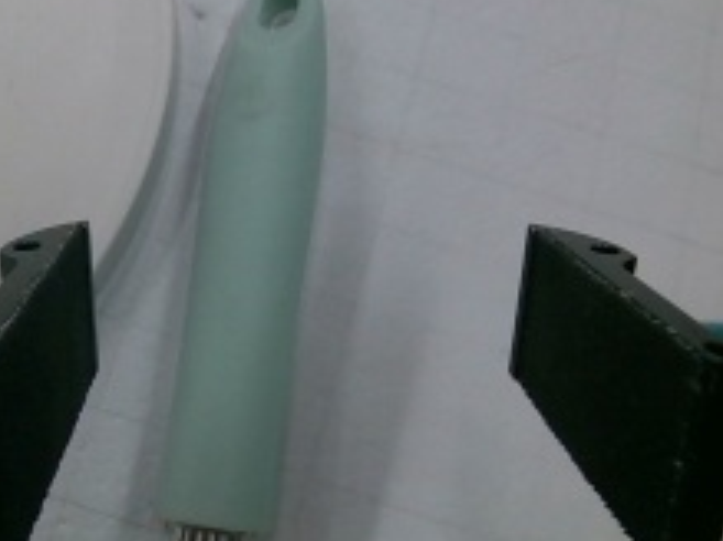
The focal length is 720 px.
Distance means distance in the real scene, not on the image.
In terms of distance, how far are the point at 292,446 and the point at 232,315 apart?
32mm

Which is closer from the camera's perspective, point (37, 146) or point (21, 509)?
point (21, 509)

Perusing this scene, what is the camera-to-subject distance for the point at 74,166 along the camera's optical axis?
5.65 inches

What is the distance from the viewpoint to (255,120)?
5.98 inches

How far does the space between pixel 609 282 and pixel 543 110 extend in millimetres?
105

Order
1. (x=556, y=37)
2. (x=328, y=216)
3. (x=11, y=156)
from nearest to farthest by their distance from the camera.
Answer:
(x=11, y=156)
(x=328, y=216)
(x=556, y=37)

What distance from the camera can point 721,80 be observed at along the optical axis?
0.199 m

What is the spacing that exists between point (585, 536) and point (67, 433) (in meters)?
0.118

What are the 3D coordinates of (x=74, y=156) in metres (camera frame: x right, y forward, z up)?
(-0.061, 0.144, 0.024)

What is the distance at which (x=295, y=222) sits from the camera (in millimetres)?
147

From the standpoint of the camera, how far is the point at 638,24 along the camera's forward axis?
197mm

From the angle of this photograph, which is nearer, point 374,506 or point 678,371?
point 678,371

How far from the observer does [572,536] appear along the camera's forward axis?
6.33 inches

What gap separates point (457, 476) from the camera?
0.515ft

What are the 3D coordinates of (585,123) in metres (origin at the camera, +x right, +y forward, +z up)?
(0.054, 0.187, 0.036)

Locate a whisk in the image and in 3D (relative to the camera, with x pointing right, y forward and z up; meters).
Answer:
(245,252), at (-0.023, 0.140, 0.004)

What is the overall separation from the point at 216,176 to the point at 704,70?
13.2 centimetres

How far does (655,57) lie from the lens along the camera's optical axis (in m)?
0.196
